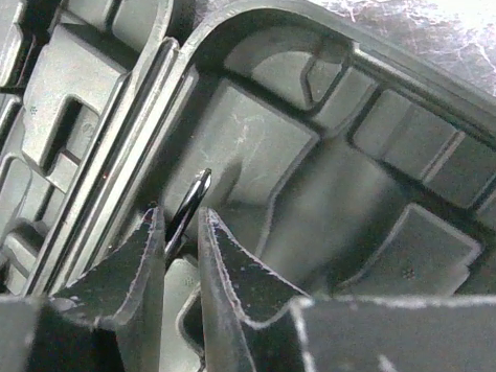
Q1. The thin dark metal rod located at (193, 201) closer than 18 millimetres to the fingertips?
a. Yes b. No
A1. a

